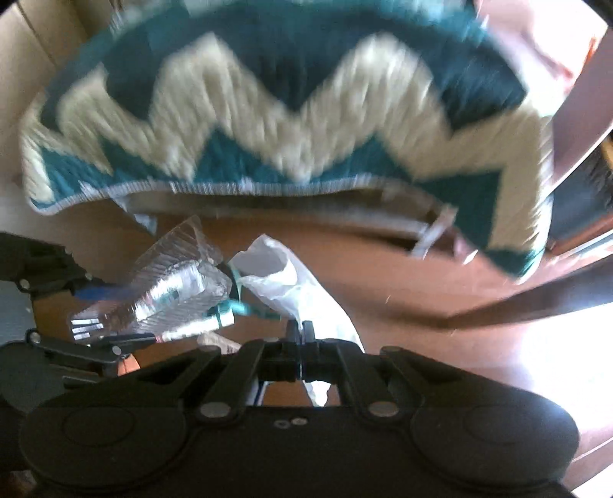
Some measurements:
Q1. Checking: how far is the surface at column 188, row 244 from my camera right now? Round it. Reply in plain English.
A1. Looking through the camera, the surface at column 188, row 244 is about 0.17 m away.

Q2. Tell me the distance from the camera to the surface at column 285, row 167. Round it. Reply in plain English.
A2. From the lens, the surface at column 285, row 167 is about 0.30 m away.

Q3. Where along the depth axis is the surface at column 153, row 329, counting from the camera? Round it. Reply in plain English.
A3. The camera is separated from the surface at column 153, row 329 by 0.19 m.

